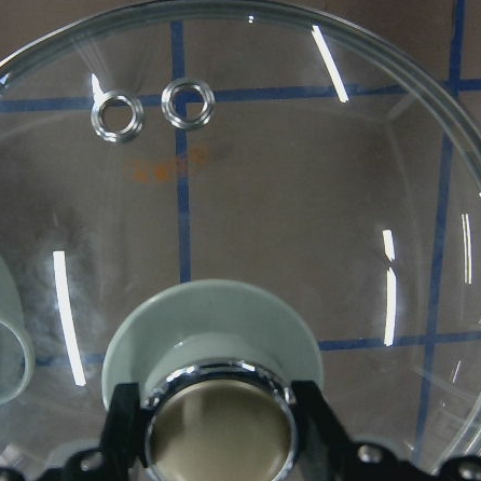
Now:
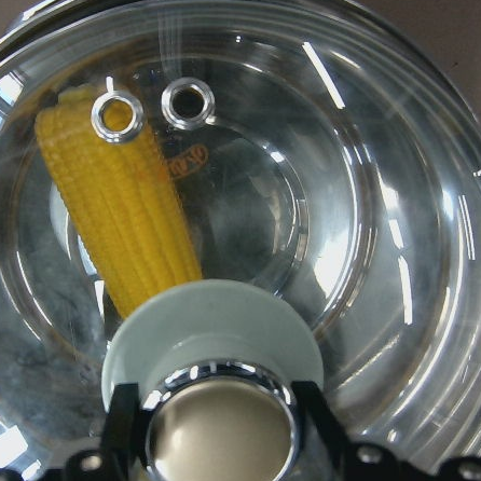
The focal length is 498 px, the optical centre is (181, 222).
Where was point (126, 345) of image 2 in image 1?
moved
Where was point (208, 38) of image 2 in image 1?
moved
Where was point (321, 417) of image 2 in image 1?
on the gripper
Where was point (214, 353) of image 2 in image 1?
moved
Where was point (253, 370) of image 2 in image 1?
moved
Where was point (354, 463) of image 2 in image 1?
on the gripper
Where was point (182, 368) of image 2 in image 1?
moved
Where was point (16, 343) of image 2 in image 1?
out of view
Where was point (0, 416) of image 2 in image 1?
out of view
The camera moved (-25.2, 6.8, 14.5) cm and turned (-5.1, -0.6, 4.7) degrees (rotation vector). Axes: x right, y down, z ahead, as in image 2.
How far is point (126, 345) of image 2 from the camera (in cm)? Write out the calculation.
In image 1: it moved, so can't triangulate
Depth by eye ≈ 16.0 cm
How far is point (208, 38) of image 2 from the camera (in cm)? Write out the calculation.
In image 1: it moved, so can't triangulate
Depth by eye ≈ 18.8 cm
